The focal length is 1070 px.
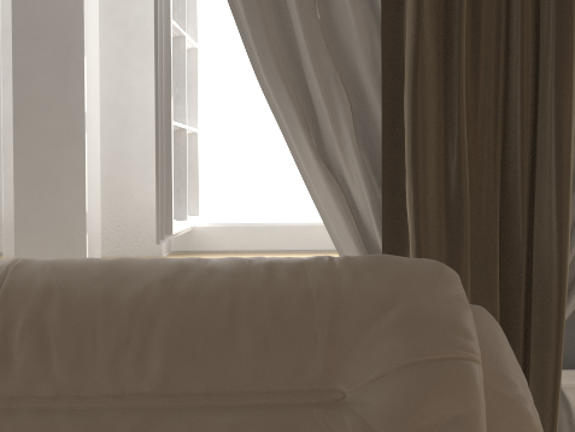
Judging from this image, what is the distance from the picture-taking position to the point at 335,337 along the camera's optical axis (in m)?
1.96

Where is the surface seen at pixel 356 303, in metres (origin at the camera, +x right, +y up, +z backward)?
(0.13, -0.16, -1.99)

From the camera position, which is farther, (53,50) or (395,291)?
(53,50)

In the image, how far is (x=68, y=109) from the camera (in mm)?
3058

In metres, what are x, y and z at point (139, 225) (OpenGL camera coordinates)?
(-0.47, -0.03, -3.43)

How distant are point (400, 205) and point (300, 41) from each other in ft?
1.57

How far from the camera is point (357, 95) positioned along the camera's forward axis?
2721mm

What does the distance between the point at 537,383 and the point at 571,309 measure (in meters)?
0.24

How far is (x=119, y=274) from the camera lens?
2.09m

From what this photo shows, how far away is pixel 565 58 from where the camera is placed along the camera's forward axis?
2.55 metres

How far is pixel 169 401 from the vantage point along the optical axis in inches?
75.8

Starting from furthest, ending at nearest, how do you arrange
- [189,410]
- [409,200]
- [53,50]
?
[53,50]
[409,200]
[189,410]

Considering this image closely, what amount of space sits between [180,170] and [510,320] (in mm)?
1090

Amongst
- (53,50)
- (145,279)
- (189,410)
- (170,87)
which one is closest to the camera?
(189,410)

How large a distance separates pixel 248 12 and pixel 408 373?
1.15m

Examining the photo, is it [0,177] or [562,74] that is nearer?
[562,74]

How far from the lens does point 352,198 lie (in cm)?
271

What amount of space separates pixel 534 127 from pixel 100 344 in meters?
1.25

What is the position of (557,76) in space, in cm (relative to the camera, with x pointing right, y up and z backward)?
(66, 34, -255)

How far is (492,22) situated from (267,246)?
123 cm

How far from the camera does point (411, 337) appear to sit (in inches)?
76.0

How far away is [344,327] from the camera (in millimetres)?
1966

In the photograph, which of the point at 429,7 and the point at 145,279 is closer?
the point at 145,279
